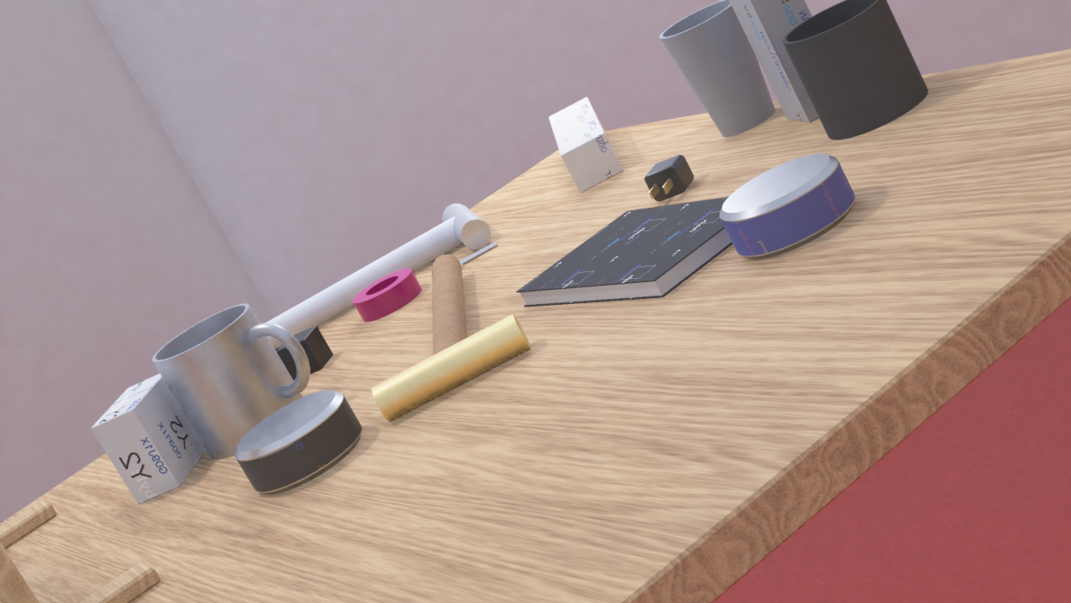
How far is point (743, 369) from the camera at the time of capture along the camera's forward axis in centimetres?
104.1

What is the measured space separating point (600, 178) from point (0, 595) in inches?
26.36

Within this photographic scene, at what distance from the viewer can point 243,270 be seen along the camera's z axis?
5.50 m

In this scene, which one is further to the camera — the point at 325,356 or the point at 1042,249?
the point at 325,356

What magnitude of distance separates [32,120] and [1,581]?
12.880 ft

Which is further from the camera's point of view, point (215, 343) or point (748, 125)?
point (748, 125)

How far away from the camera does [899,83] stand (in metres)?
1.35

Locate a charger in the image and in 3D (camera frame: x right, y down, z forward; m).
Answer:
(668, 178), at (0.104, -0.096, 1.459)

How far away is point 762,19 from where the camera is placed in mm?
1441

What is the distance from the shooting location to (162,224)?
5.24m

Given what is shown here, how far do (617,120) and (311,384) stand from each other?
3.52 metres

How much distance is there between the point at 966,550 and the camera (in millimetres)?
2629

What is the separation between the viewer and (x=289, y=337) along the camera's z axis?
1389 mm

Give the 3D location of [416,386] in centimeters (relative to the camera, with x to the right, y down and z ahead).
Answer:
(-8.1, 5.8, 127.2)

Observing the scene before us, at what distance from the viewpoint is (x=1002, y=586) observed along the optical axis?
2.49 m

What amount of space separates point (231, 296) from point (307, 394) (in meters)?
4.00

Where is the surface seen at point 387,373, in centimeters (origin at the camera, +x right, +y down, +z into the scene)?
(-11.1, 5.4, 140.8)

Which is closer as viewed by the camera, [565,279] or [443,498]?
[443,498]
